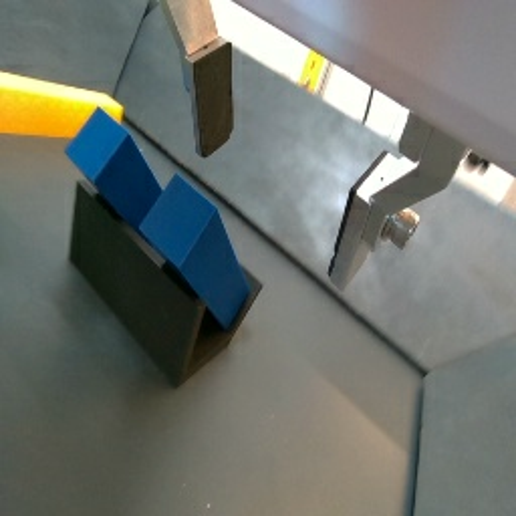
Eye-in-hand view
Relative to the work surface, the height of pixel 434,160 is 15cm.
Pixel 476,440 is 3cm above the work surface.
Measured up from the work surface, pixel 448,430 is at 2cm.
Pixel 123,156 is 8cm above the work surface.
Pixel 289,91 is 13cm above the work surface.
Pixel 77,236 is 2cm above the work surface.
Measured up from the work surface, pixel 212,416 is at 0cm.
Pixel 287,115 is 11cm above the work surface.
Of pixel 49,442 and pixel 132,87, pixel 49,442 is lower.
